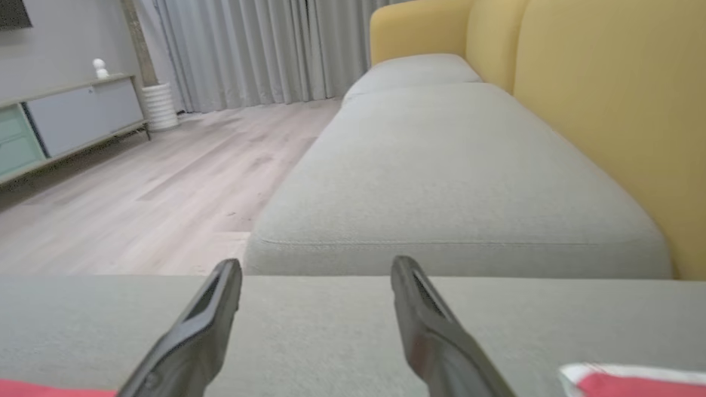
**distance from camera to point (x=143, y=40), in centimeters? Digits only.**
295

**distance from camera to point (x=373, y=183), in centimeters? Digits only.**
59

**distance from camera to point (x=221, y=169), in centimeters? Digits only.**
196

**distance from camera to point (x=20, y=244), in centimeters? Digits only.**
133

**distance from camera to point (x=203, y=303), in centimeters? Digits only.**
9

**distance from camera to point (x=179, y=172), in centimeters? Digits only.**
198

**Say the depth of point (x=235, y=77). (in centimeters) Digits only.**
364

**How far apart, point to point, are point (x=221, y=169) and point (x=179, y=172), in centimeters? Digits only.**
25

